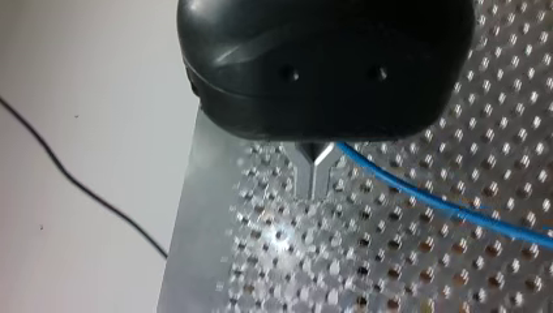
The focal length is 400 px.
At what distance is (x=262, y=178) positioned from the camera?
31.8 cm

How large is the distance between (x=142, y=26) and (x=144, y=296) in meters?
0.290

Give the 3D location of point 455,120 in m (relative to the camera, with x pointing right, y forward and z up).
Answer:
(0.127, 0.288, 0.035)

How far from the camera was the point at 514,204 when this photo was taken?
0.259 meters

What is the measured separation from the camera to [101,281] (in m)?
0.347

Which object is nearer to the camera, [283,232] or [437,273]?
[437,273]

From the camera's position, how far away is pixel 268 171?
12.53 inches

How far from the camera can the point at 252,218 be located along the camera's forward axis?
30.8 centimetres

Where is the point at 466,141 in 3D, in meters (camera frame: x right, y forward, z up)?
(0.131, 0.282, 0.019)

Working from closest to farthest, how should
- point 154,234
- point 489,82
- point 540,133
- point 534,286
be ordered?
point 534,286
point 540,133
point 489,82
point 154,234

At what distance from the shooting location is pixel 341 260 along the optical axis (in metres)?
0.279

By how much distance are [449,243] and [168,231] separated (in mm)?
221

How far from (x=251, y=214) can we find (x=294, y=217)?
0.114 ft

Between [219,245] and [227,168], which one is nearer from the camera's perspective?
[219,245]

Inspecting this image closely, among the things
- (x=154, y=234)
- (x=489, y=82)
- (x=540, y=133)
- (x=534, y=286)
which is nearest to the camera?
(x=534, y=286)

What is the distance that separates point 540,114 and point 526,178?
1.90 inches

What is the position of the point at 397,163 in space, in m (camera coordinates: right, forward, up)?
(0.085, 0.291, 0.004)

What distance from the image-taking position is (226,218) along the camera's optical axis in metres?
0.314

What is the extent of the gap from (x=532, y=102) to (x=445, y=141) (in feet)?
0.211

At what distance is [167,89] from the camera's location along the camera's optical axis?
0.397 meters

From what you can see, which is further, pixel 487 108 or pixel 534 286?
pixel 487 108

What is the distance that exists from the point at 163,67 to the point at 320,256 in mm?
257

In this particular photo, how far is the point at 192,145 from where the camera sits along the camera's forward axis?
1.138 ft
